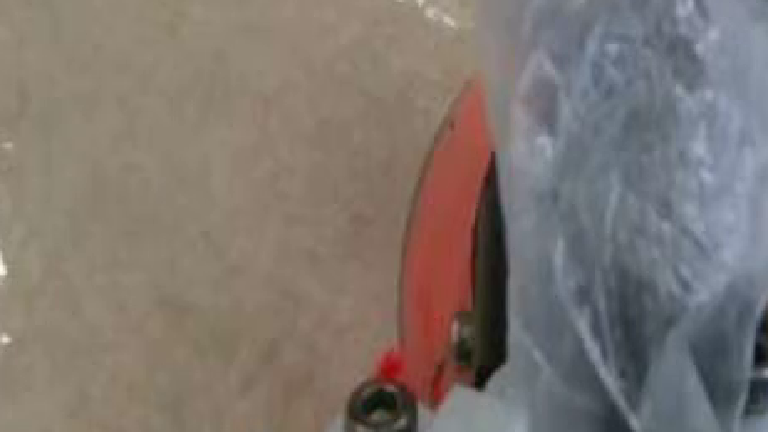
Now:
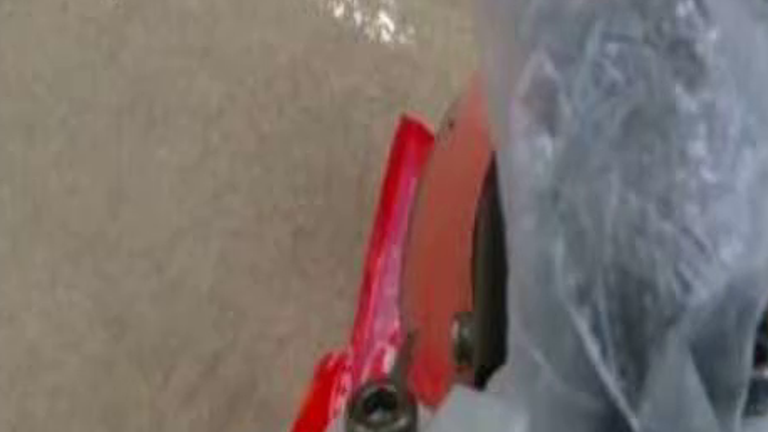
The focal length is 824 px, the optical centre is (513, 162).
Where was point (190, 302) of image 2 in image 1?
[249, 286]
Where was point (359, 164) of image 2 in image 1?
[420, 150]
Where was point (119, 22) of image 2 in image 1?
out of view
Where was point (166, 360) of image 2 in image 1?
[226, 346]
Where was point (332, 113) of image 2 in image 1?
[393, 96]
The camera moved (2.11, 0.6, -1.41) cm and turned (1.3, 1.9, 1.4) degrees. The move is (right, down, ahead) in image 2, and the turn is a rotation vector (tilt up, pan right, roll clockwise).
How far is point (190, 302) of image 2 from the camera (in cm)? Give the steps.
Same point in image 1: (249, 286)
Lens distortion: small, but non-square pixels can throw off triangulation
Estimated depth ≈ 43.1 cm
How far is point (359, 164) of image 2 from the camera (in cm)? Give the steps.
Same point in image 1: (420, 150)
Lens distortion: small
Without the rotation = (420, 150) rotated by (-1.3, -1.9, -1.4) degrees = (392, 171)
Shift in x = 392 − 359 = 33 px
Pixels from centre = 392 − 513 = -121 px
Depth = (focal length × move right − pixels from centre × move ahead) ÷ shift = (824 × 2.11 − (-121) × (-1.41)) ÷ 33 = (1738.64 − 170.61) ÷ 33 = 1568.03 ÷ 33 = 47.5 cm
